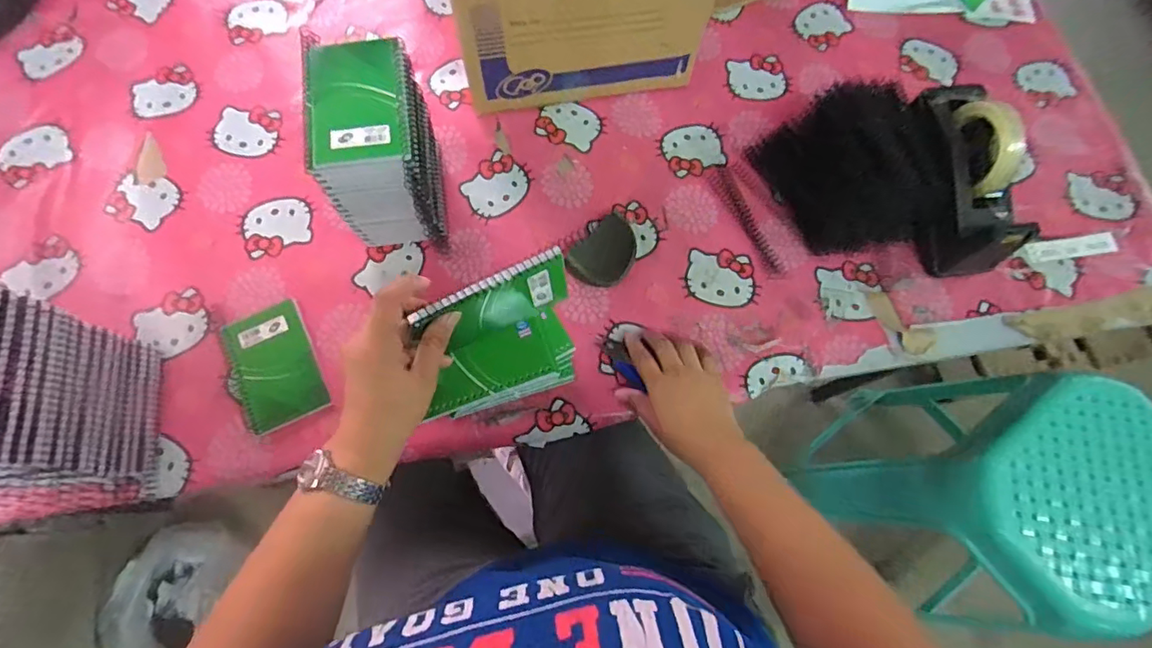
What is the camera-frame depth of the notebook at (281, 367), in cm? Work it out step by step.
Edge pixels: (248, 316), (294, 421)
Actual size across the line of sight ≈ 12.4 cm
Apparent size = √((294 − 248)² + (421 − 316)²) = 115 px
Focal length ≈ 530 px
Distance from the camera = focal length × actual size / apparent size = 530 × 12.4 / 115 = 57.1 cm
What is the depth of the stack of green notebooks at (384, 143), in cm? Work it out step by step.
Edge pixels: (361, 40), (381, 247)
Actual size across the line of sight ≈ 21.8 cm
Apparent size = √((381 − 361)² + (247 − 40)²) = 208 px
Distance from the camera = focal length × actual size / apparent size = 530 × 21.8 / 208 = 55.5 cm
